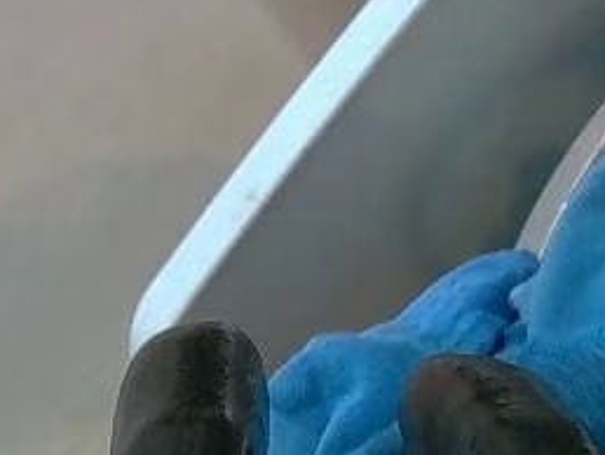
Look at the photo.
The surface at (488, 109) — depth? In cm, please.
Answer:
approx. 32.5 centimeters
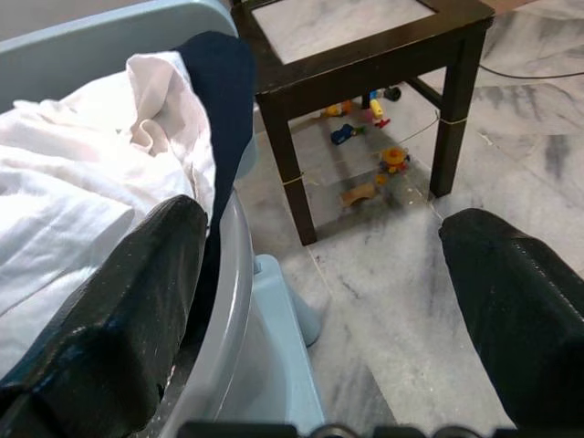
The surface at (239, 332) — depth? In cm, please.
Answer:
approx. 17.2 centimeters
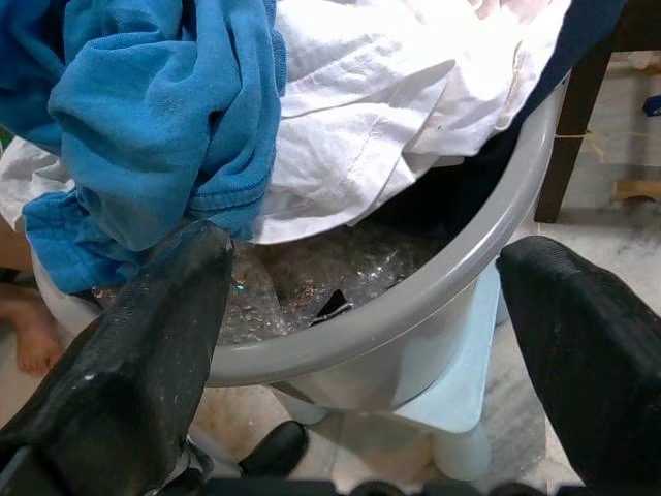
The surface at (527, 17) — depth? In cm, please.
Answer:
approx. 17.6 centimeters
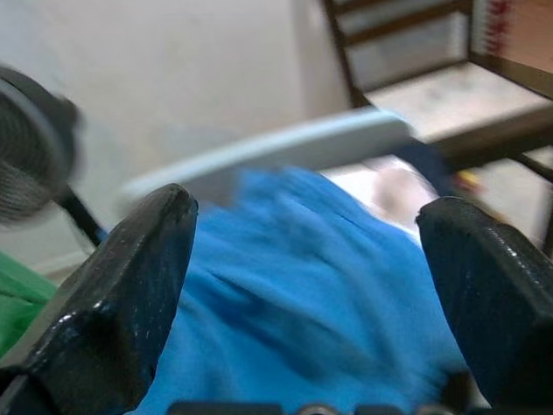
The surface at (450, 73) — depth? In cm, please.
Answer:
approx. 84.1 centimeters
